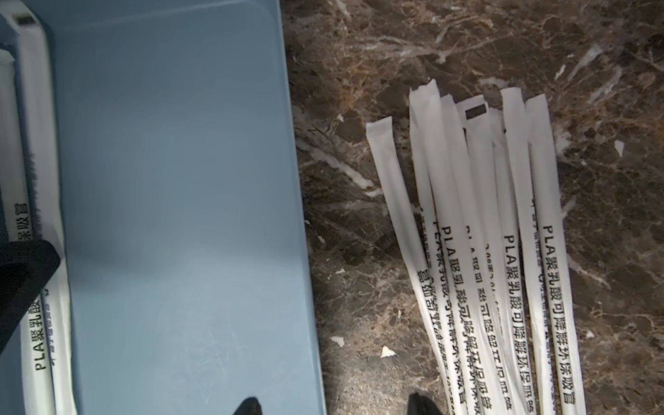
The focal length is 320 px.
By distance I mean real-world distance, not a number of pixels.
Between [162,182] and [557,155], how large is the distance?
219mm

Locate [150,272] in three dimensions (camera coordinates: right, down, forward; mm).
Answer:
(-103, 35, 178)

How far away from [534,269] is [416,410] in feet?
0.397

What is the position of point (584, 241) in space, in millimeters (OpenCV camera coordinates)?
(139, 18, 173)

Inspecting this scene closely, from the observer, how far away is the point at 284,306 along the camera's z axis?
0.576 feet

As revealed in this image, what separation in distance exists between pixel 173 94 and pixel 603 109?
9.29 inches

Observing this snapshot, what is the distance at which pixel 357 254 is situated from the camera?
178 mm

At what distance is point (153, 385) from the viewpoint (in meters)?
0.176

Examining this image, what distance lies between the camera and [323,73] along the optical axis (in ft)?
0.597

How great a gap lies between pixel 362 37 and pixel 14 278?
0.209 m

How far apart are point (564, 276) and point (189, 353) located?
0.687 feet

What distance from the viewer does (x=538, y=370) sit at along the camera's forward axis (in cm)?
17.0

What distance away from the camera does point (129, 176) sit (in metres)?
0.180

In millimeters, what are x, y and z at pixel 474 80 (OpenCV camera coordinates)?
(79, -65, 179)

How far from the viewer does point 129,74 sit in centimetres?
18.2

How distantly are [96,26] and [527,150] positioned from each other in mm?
244

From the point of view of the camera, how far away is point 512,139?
0.169m

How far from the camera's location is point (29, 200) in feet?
0.593
